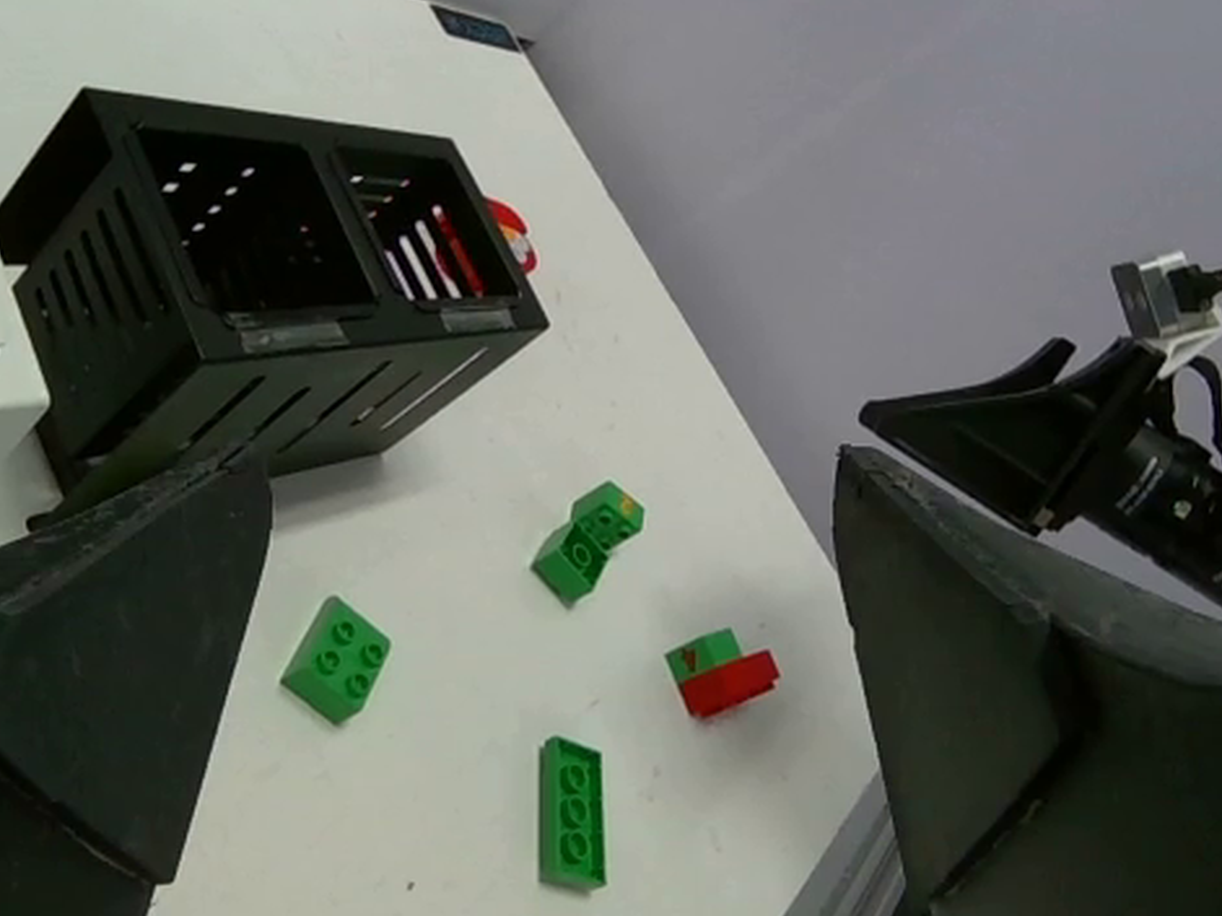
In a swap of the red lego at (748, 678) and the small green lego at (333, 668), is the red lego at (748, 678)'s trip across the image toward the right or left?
left
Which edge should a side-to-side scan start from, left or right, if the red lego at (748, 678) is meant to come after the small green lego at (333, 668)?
left
